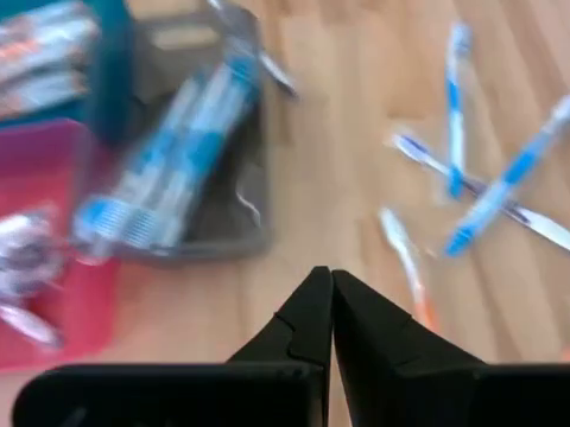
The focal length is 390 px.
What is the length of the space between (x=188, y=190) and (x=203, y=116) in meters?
0.063

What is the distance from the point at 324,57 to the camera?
0.378 meters

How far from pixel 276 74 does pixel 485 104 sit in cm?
19.4

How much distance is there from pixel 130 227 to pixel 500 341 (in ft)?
0.911

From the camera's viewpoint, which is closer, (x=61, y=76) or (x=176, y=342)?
(x=176, y=342)

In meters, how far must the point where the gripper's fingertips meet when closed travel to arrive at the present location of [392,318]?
0.036

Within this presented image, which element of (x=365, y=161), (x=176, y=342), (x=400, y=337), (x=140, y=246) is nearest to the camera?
(x=400, y=337)

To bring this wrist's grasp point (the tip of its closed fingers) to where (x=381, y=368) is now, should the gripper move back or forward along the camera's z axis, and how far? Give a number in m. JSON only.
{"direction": "back", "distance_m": 0.047}

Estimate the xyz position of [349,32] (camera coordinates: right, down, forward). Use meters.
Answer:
(0.065, -0.182, 0.385)

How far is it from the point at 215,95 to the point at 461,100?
219 millimetres

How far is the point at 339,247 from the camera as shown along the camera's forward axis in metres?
0.314

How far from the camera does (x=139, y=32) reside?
42.0 centimetres

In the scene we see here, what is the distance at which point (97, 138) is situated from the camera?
301 millimetres

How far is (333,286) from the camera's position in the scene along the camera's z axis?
0.092 metres

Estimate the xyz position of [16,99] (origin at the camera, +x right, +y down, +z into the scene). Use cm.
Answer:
(-26.8, -11.4, 38.8)

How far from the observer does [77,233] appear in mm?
253

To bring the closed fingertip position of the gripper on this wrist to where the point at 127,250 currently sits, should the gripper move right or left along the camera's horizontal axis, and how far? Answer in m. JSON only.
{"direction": "left", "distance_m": 0.120}

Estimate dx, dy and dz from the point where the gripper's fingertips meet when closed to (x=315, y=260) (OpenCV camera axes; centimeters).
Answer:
(1.2, 1.8, 20.4)

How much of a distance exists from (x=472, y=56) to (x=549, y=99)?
0.258 ft

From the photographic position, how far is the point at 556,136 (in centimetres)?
32.0

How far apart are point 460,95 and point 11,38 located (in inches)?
17.48

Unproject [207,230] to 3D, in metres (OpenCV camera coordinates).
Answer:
(-0.067, 0.015, 0.333)

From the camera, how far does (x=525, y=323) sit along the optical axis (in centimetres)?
27.7

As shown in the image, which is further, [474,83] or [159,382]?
[474,83]

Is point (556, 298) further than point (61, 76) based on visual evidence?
No

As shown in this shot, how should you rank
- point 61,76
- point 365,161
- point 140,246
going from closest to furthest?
point 140,246, point 365,161, point 61,76

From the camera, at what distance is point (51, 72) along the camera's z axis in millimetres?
385
